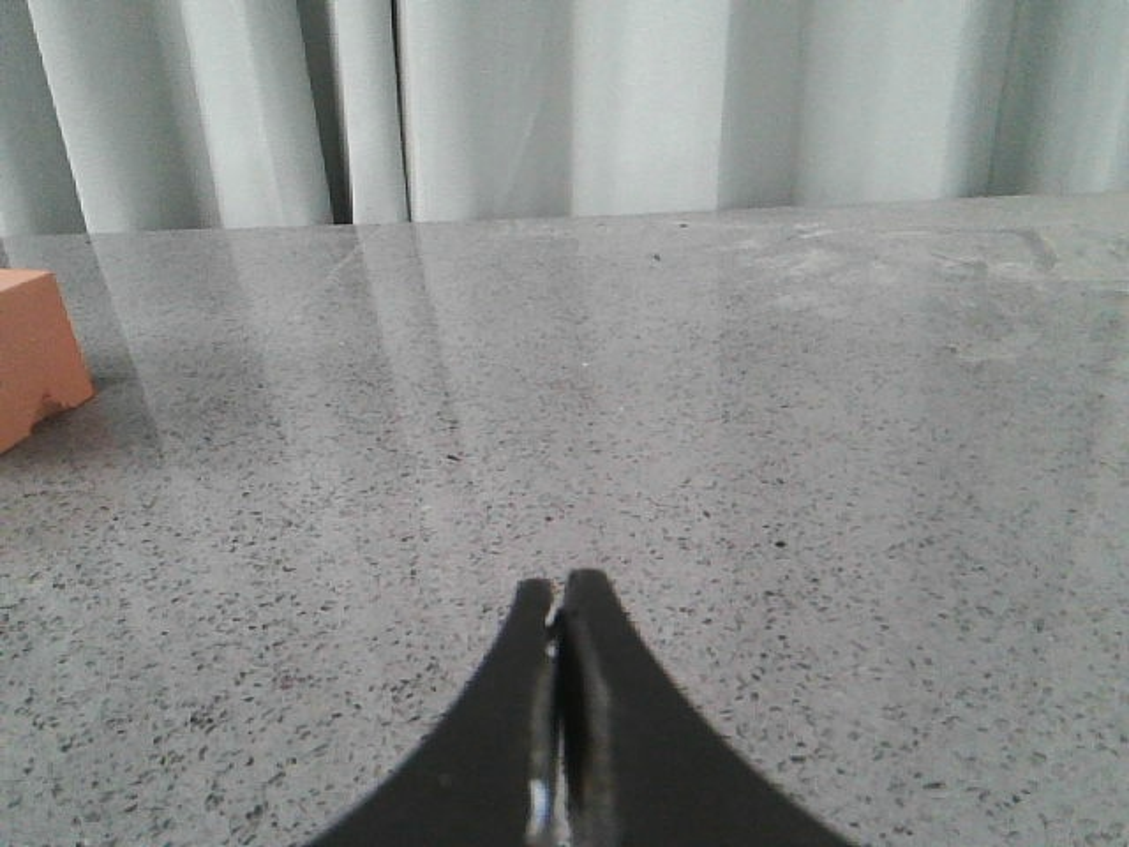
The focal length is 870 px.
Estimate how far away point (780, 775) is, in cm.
19.4
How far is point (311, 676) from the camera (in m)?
0.229
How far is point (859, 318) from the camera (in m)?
0.437
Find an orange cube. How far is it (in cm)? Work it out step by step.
Position in the image: (44, 380)
Endpoints: (46, 272), (46, 417)
Size in the image = 417 - 272 = 145 px
True size ~ 6.1 cm
Distance = focal length * true size / size in the image = 870 * 6.1 / 145 = 36.6 cm
